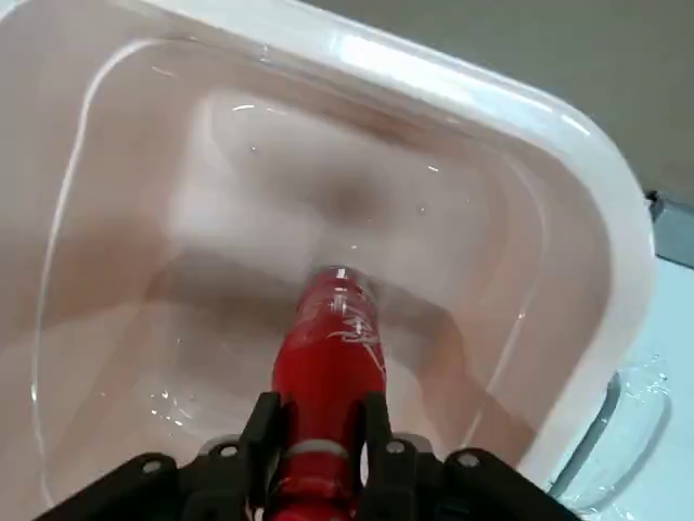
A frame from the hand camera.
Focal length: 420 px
Prompt: Now find how far the point at (566,116) is from the Coca-Cola bottle at (324,357). No need to be exact.
Response: 11 cm

Prompt: Which of the point at (345,183) and the Coca-Cola bottle at (324,357) is at the greater distance from the camera?
Response: The point at (345,183)

Prompt: How far away does the point at (247,65) sit from the point where this was shot? No need to be exact.
Response: 24 cm

Prompt: Which one is more distant from the lens: the point at (650,301) or the point at (331,322)?
Response: The point at (331,322)

Prompt: The point at (331,322) to the point at (650,301), how far? No need to be exact.
Response: 12 cm

Prompt: how far away is the point at (337,28) from the camera in this shot
No need to be exact.
Response: 11 cm

Prompt: Is the point at (203,408) nearer to the camera than the point at (566,116), or the other way round?
Response: The point at (566,116)

